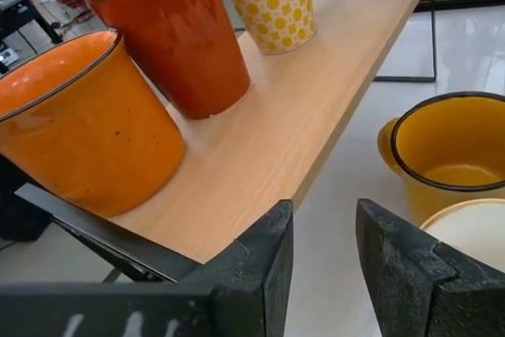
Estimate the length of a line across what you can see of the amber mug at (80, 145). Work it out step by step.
Real size ≈ 13.2 cm
Opposite edges: (30, 61), (121, 212)
Size in pixels = √((121 − 30)² + (212 − 61)²) = 176 px
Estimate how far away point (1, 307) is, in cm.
3.6
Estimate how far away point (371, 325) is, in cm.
28.1
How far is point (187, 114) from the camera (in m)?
0.30
